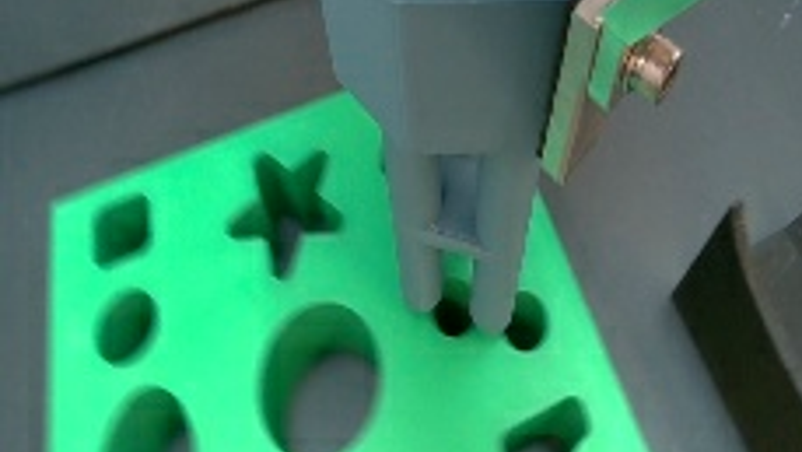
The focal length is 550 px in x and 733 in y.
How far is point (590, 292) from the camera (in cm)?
31.0
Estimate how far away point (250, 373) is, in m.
0.239
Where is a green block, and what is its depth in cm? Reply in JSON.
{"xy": [180, 310], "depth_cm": 25.2}
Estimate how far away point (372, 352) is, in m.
0.268
